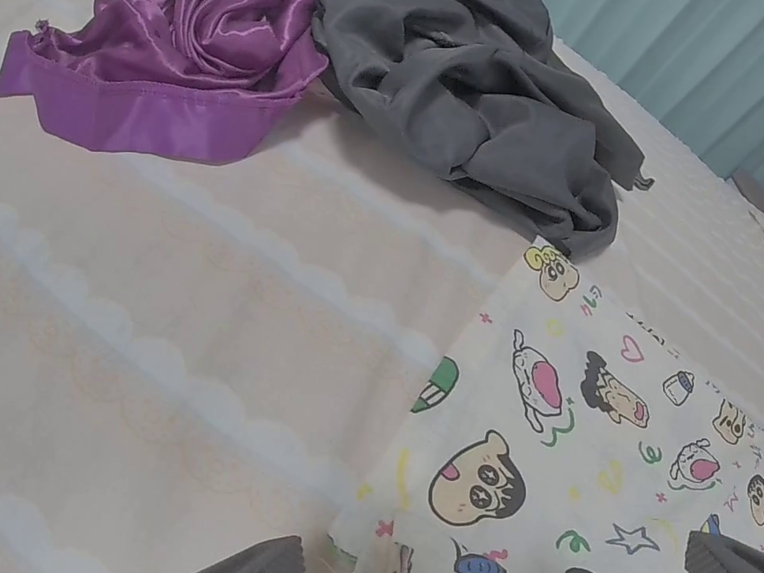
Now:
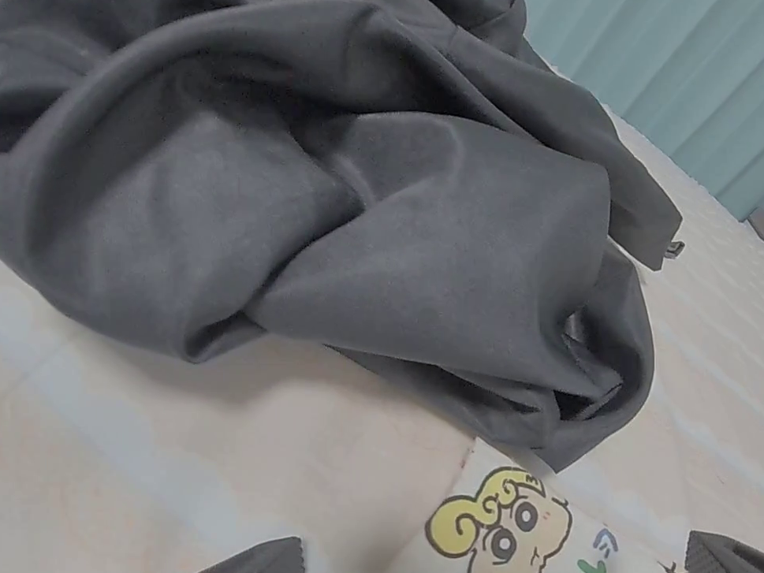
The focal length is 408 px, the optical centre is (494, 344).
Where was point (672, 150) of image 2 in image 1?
[663, 114]
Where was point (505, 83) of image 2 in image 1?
[545, 80]
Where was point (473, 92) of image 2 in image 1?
[531, 84]
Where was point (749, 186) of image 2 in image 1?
[732, 147]
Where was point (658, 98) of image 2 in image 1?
[652, 66]
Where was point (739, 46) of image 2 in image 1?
[725, 21]
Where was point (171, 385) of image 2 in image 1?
[409, 200]
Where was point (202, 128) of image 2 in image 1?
[445, 96]
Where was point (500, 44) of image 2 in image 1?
[541, 57]
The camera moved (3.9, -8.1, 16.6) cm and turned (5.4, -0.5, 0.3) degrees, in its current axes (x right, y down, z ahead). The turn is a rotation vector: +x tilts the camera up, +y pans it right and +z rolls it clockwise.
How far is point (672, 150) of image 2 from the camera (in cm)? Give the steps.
Same point in image 1: (663, 114)
Lens distortion: too large to triangulate
Depth by eye ≈ 115.8 cm
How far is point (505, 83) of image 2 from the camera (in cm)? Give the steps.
Same point in image 1: (545, 80)
Lens distortion: too large to triangulate
Depth by eye ≈ 14.4 cm
